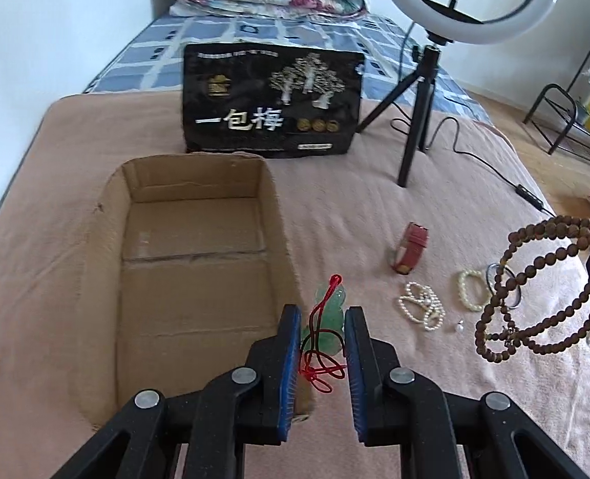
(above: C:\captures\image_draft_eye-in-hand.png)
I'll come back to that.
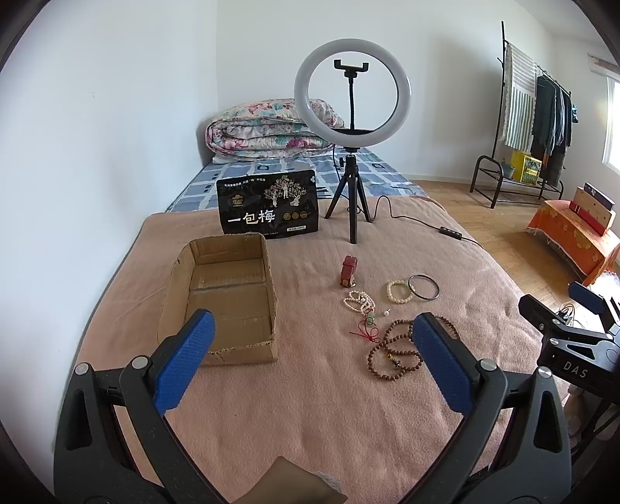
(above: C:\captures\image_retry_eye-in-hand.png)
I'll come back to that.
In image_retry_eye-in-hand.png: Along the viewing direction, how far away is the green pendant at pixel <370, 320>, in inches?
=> The camera is 14.9 inches from the green pendant at pixel <370, 320>.
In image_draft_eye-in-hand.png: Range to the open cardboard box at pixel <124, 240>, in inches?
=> Approximately 12.0 inches.
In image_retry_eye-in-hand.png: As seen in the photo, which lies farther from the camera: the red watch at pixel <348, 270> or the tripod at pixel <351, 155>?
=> The tripod, I'd say.
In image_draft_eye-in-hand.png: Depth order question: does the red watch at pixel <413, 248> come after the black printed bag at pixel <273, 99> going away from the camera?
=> Nope.
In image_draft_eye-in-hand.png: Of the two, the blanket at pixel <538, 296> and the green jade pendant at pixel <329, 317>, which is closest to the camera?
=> The green jade pendant, by the look of it.
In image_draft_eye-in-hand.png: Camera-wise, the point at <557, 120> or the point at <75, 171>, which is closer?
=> The point at <75, 171> sits closer.
